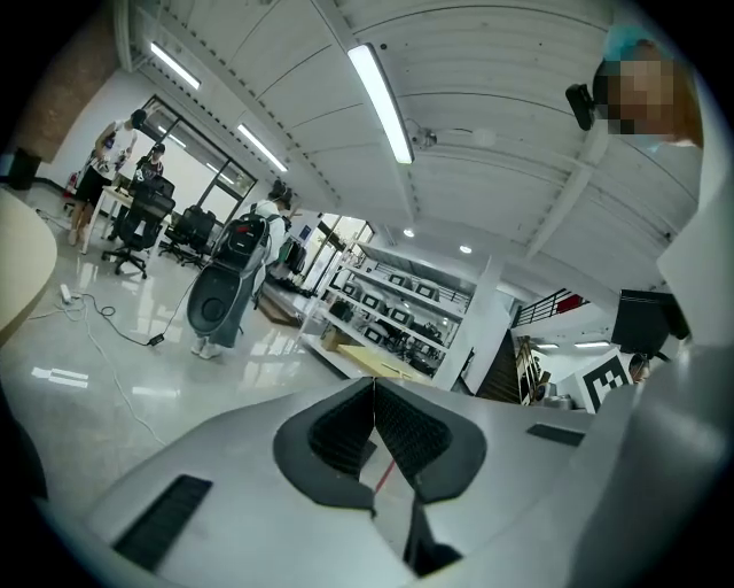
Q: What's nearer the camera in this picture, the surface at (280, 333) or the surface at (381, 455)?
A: The surface at (381, 455)
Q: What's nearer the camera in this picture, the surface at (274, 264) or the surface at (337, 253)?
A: The surface at (274, 264)
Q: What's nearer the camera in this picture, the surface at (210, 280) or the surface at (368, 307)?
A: The surface at (210, 280)
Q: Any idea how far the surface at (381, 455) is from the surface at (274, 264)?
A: Approximately 5.12 m
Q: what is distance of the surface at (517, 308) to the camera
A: Approximately 5.83 m
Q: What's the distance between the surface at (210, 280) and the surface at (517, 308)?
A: Approximately 8.66 m
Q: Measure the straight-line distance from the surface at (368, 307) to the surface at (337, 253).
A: Approximately 5.22 m
